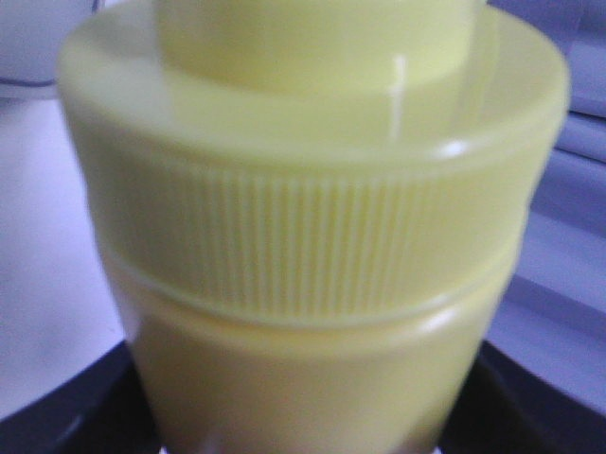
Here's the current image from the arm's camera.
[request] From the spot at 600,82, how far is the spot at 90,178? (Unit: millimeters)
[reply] About 887 mm apart.
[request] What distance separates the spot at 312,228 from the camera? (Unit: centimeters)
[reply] 3.9 cm from the camera.
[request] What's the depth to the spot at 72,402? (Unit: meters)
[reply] Around 0.048 m.
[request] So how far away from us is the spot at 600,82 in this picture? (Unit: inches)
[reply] It's roughly 29.5 in from the lens.
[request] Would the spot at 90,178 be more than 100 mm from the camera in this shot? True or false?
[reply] false
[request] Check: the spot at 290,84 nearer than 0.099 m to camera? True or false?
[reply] true
